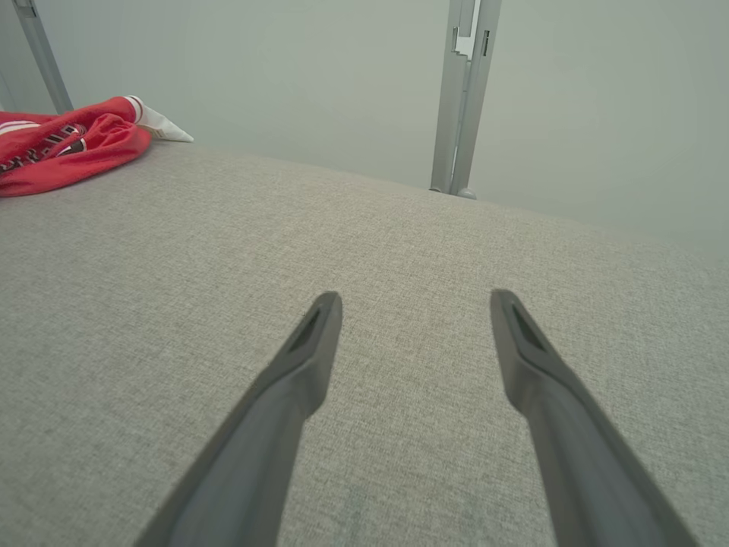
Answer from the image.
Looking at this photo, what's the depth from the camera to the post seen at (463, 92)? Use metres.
0.563 m
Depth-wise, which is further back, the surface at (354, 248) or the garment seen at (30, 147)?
The garment seen at (30, 147)
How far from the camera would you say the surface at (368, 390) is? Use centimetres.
18.5 cm
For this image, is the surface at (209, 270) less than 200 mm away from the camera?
Nope
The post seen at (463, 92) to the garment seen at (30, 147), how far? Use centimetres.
52.7 cm
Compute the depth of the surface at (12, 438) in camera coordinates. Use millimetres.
170 mm
